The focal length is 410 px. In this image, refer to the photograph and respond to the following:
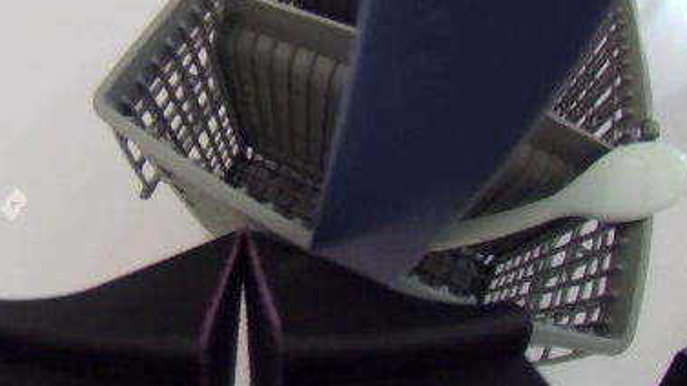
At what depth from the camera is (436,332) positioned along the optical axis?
0.05 m

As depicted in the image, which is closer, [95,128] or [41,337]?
[41,337]

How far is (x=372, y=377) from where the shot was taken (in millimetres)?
50

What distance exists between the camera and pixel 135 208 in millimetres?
198

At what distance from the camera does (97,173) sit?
202 mm

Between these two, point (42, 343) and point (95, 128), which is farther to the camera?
point (95, 128)

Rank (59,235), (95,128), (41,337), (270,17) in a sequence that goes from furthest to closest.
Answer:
(95,128)
(59,235)
(270,17)
(41,337)

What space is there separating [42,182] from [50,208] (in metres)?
0.02

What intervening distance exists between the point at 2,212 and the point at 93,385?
0.737 feet

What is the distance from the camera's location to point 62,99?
21.6 cm

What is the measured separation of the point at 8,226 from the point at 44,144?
0.06 meters

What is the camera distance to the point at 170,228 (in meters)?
0.20

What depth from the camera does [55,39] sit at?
0.23 meters

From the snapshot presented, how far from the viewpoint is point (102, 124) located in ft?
0.70

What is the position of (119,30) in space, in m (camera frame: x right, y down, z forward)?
(-0.153, -0.112, 0.239)

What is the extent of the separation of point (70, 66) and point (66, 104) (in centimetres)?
3.3

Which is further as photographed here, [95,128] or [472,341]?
[95,128]

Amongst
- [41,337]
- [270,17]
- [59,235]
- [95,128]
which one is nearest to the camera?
[41,337]

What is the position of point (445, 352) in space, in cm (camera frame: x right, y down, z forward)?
(1.4, 2.1, 5.0)

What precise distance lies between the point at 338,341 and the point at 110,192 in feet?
0.65

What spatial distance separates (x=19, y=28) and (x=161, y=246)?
0.763ft

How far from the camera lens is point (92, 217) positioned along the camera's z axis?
0.19 meters

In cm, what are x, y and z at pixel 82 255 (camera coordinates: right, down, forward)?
(-13.4, 3.8, 18.5)
